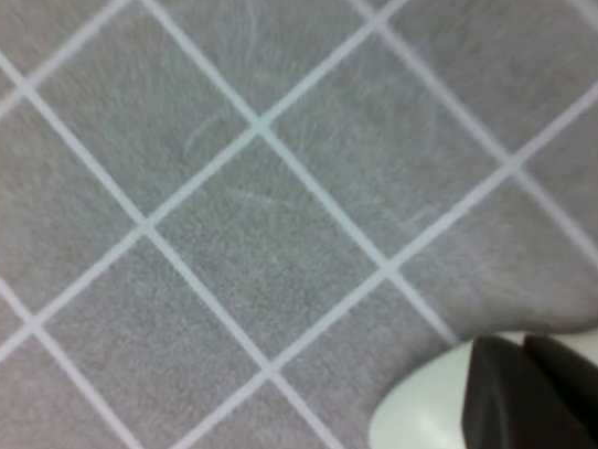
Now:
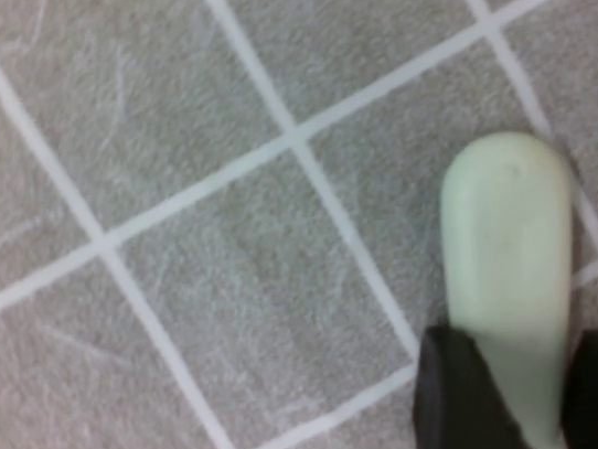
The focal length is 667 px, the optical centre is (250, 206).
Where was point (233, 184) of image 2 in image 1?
[340, 64]
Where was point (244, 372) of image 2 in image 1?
[376, 195]
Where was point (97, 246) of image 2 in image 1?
[256, 127]
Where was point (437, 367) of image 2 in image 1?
on the gripper
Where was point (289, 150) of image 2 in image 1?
[373, 34]
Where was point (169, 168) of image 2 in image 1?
[294, 63]
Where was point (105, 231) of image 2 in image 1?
[259, 115]
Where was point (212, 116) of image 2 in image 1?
[316, 21]
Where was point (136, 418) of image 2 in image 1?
[306, 243]
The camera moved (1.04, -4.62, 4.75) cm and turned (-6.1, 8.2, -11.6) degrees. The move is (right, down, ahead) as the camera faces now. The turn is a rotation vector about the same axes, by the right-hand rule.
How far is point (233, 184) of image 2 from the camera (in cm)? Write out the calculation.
Match in image 1: (340, 64)
Lens distortion: small
With the camera's turn undone = (340, 64) rotated by (6.1, -8.2, 11.6) degrees = (280, 2)
Parallax in y = 2 − 184 = -182 px
Pixels from centre = 2 − 206 = -204 px
Depth = (focal length × move down − pixels from centre × move ahead) ÷ parallax = (667 × (-4.62) − (-204) × 4.75) ÷ (-182) = (-3081.54 − (-969)) ÷ (-182) = -2112.54 ÷ (-182) = 11.6 cm
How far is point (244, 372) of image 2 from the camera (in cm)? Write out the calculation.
Match in image 1: (376, 195)
Lens distortion: small
With the camera's turn undone = (376, 195) rotated by (6.1, -8.2, 11.6) degrees = (287, 141)
Parallax in y = 141 − 372 = -231 px
Pixels from centre = 141 − 206 = -65 px
Depth = (focal length × move down − pixels from centre × move ahead) ÷ parallax = (667 × (-4.62) − (-65) × 4.75) ÷ (-231) = (-3081.54 − (-308.75)) ÷ (-231) = -2772.79 ÷ (-231) = 12.0 cm
